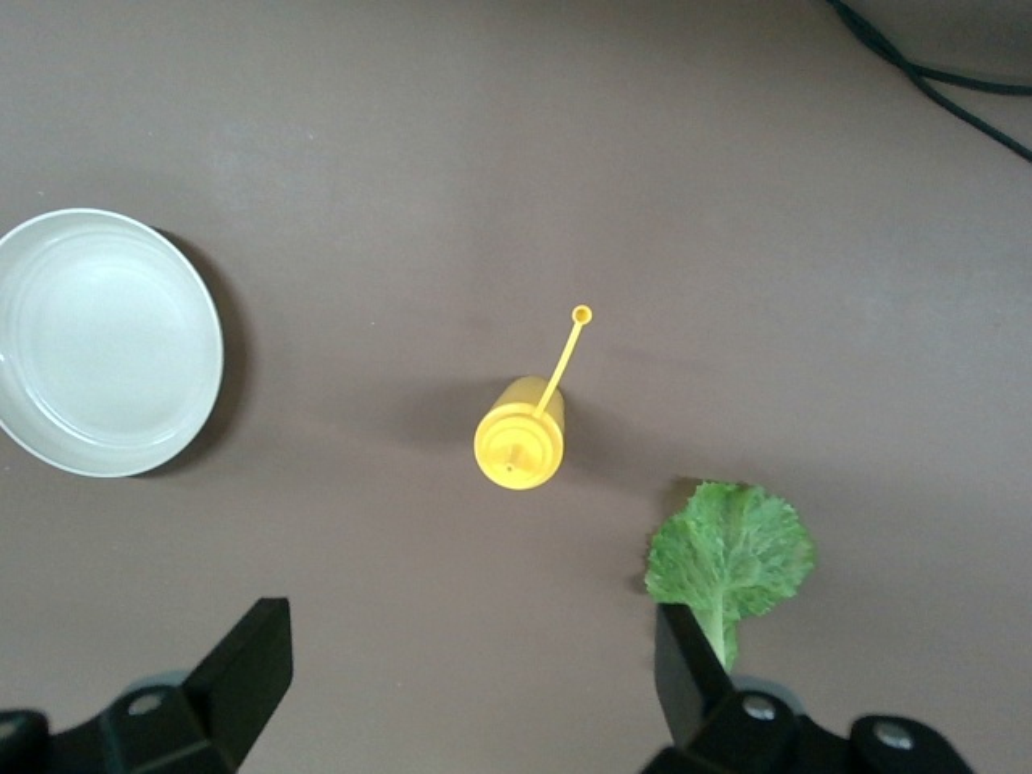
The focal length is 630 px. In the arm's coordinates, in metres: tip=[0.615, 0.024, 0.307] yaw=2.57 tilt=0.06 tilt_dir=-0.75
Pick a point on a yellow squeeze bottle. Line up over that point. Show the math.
Yellow squeeze bottle: pixel (518, 436)
Going straight down, the gripper lands at: (515, 475)
Error right in the picture: about 0.002 m
Error up in the picture: about 0.020 m
Picture right, in the arm's axes = (cos(yaw), sin(yaw)) = (cos(2.57), sin(2.57)) = (-0.841, 0.541)
Picture up, in the arm's axes = (-sin(yaw), cos(yaw)) = (-0.541, -0.841)
Move = error right * picture right + error up * picture up = 0.002 * (-0.841, 0.541) + 0.020 * (-0.541, -0.841) = (-0.013, -0.016) m
Target = tip + move = (0.615, 0.024) + (-0.013, -0.016) = (0.602, 0.008) m
Length of the move = sqrt((-0.013)^2 + (-0.016)^2) = 0.021 m
Lined up before the move (within 0.02 m)? 0.021 >= 0.02, so no
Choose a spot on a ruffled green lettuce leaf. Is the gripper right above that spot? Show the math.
Ruffled green lettuce leaf: pixel (728, 550)
Going straight down, the gripper lands at: (515, 475)
Error right in the picture: about 0.147 m
Error up in the picture: about -0.090 m
Picture right, in the arm's axes = (cos(yaw), sin(yaw)) = (cos(2.57), sin(2.57)) = (-0.841, 0.541)
Picture up, in the arm's axes = (-sin(yaw), cos(yaw)) = (-0.541, -0.841)
Move = error right * picture right + error up * picture up = 0.147 * (-0.841, 0.541) + (-0.090) * (-0.541, -0.841) = (-0.075, 0.155) m
Target = tip + move = (0.615, 0.024) + (-0.075, 0.155) = (0.540, 0.179) m
Length of the move = sqrt((-0.075)^2 + 0.155^2) = 0.172 m
Lined up (within 0.02 m)? 0.172 >= 0.02, so no
